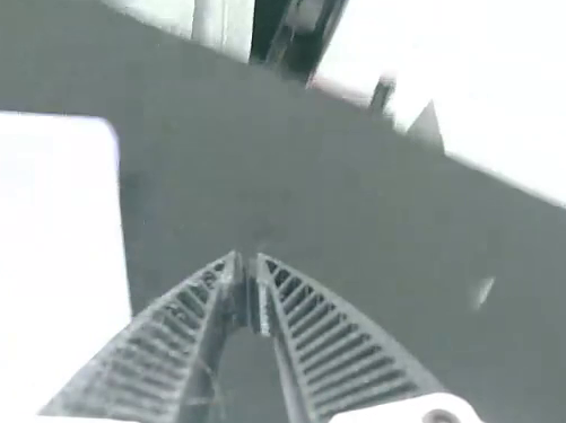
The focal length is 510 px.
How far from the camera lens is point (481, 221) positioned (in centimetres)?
38.9

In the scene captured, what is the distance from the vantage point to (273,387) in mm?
256

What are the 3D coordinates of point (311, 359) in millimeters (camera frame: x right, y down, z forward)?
(5, 26, 93)

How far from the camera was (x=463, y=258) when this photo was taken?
0.357 metres

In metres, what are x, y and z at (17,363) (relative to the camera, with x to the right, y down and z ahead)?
(-0.111, 0.063, 0.219)

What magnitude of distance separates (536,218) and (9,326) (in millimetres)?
374

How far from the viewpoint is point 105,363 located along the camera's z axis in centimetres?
8.9

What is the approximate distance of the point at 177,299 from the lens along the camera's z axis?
105 millimetres

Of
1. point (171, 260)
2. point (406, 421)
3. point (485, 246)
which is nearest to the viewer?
point (406, 421)

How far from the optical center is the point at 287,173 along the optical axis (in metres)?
0.354

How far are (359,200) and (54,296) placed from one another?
0.670ft

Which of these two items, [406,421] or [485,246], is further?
[485,246]

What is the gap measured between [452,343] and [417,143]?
0.589 ft

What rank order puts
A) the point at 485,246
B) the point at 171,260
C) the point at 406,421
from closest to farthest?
the point at 406,421 < the point at 171,260 < the point at 485,246

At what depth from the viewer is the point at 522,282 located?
36.1 cm

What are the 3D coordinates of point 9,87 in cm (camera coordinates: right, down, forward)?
(-17.1, -7.8, 31.9)

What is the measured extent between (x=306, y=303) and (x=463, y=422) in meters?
0.037

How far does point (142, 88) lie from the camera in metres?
0.360

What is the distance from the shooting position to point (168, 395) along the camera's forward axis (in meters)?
0.084

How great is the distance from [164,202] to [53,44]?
0.509 feet

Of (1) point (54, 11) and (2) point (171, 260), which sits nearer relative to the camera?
(2) point (171, 260)

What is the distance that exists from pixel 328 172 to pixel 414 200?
68 mm
